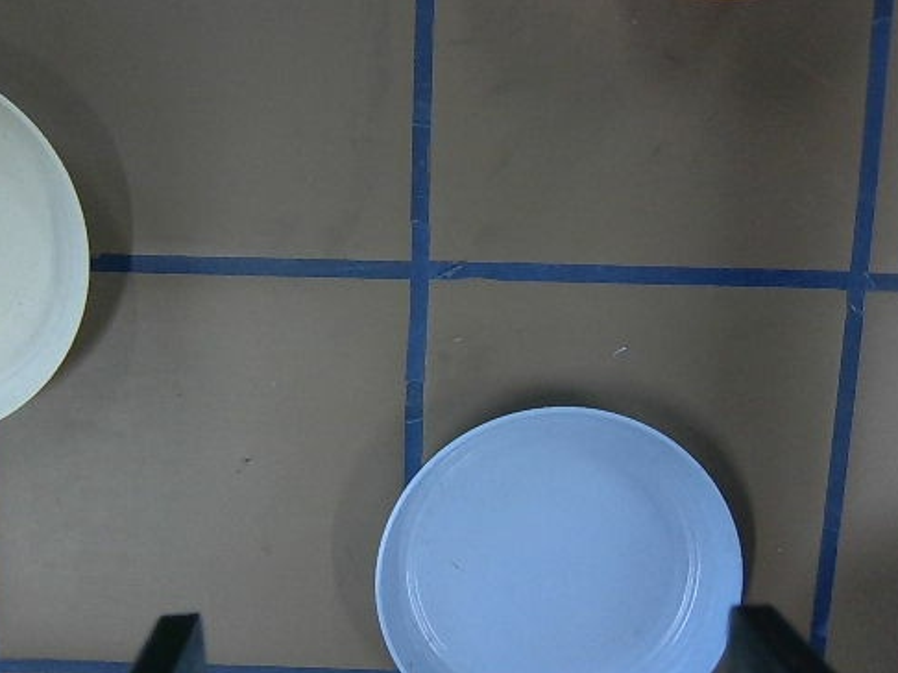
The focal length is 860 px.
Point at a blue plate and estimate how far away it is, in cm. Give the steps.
Position in the image: (560, 561)
Edge pixels: (377, 579), (741, 579)
Apparent span = 741 - 377 = 364 px
True span ~ 19.8 cm
Distance from the camera = focal length * true span / apparent span = 860 * 19.8 / 364 = 46.8 cm
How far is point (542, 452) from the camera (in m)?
0.477
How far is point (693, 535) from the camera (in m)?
0.479
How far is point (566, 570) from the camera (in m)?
0.488
